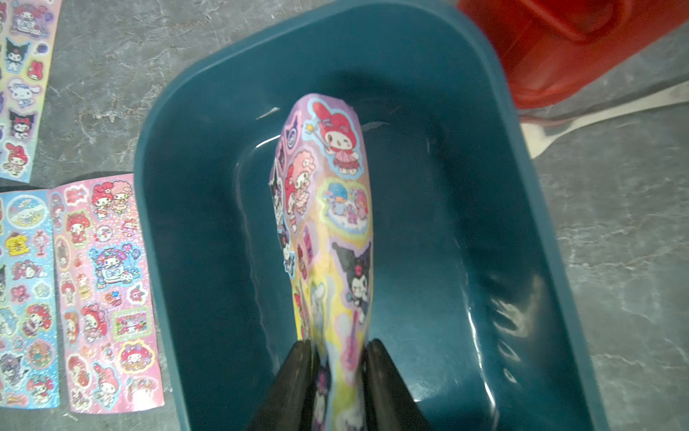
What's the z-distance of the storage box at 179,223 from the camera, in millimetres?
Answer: About 125 mm
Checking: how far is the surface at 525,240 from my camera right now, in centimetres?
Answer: About 9.7 cm
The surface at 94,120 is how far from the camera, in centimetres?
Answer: About 19.9 cm
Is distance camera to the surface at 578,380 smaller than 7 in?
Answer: Yes
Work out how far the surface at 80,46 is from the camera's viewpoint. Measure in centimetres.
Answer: About 20.2 cm
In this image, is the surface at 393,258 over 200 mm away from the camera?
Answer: No
